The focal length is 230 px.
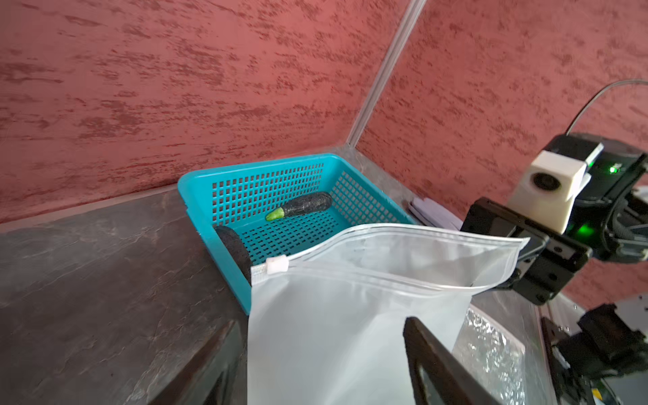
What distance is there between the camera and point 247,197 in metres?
0.392

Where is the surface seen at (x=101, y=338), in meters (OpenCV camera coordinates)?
(-0.231, 0.135, 0.238)

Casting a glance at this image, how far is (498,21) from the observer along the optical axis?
2.049 feet

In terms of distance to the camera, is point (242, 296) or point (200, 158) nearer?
point (242, 296)

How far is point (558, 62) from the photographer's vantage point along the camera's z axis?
1.909 feet

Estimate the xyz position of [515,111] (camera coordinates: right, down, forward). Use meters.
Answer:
(0.559, -0.241, 0.654)

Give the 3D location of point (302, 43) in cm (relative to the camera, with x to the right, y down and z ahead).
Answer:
(-3.9, -30.8, 47.4)

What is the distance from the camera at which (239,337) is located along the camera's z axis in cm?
9.7

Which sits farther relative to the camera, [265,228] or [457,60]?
[457,60]

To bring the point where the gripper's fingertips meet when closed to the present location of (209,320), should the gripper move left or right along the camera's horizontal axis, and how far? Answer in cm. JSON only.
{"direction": "left", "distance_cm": 14.1}

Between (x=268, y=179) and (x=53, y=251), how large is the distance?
282mm

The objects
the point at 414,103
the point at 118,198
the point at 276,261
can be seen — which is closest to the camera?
the point at 276,261

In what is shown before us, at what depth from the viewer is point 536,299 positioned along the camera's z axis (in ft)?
0.771

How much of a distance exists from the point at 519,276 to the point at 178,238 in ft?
1.437

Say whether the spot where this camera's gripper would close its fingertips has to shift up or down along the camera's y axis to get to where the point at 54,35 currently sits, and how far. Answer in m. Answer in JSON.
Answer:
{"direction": "up", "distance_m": 0.210}

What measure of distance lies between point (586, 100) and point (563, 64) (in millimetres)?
101

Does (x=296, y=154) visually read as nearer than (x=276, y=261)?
No

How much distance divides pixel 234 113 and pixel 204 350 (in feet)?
1.480

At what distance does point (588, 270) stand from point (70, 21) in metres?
1.169

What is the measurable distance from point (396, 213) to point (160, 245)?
41.0 centimetres

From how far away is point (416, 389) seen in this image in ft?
0.275

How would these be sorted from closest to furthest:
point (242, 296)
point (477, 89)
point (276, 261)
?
1. point (276, 261)
2. point (242, 296)
3. point (477, 89)

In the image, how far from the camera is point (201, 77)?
0.366m

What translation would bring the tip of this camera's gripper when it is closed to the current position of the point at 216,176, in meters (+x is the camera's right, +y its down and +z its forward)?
(-0.153, -0.084, 0.236)

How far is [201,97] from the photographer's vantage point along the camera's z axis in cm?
38.4

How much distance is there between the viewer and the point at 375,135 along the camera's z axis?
91.1 centimetres

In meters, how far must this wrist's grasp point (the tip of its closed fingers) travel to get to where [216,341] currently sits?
0.040
